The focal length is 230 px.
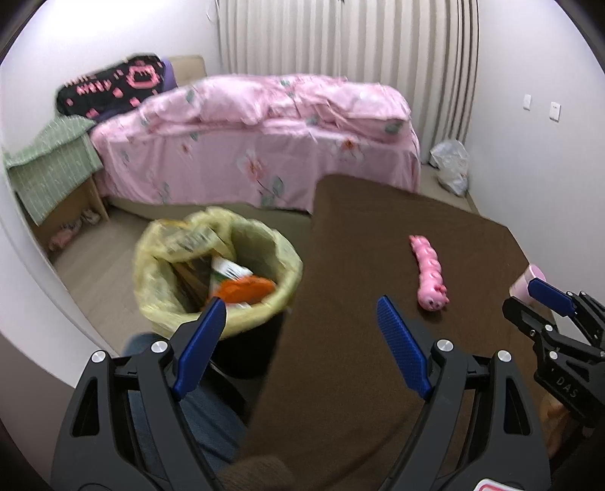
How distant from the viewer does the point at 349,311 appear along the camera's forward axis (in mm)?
252

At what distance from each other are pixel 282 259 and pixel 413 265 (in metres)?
0.195

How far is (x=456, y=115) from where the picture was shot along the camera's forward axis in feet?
5.261

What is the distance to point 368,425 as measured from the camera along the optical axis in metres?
0.156

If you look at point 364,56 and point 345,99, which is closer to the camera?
point 345,99

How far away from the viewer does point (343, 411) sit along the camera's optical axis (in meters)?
0.167

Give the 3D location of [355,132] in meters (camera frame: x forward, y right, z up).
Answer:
(0.563, 0.149, 0.292)

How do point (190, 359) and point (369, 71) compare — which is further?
point (369, 71)

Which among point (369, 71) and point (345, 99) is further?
point (369, 71)

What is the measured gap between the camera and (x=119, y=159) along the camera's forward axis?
3.065 ft

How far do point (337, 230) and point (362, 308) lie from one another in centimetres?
14.3

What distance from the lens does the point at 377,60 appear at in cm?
160.8

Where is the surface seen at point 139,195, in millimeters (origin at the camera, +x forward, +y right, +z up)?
(1039, -877, 250)

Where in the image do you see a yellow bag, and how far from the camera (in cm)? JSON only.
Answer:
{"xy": [217, 272], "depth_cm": 38.2}

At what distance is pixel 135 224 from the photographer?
1.207 meters

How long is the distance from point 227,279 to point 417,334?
334mm

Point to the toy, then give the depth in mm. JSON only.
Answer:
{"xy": [429, 273], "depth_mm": 276}

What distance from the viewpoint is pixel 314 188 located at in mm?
676

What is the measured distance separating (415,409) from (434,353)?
6.82 inches
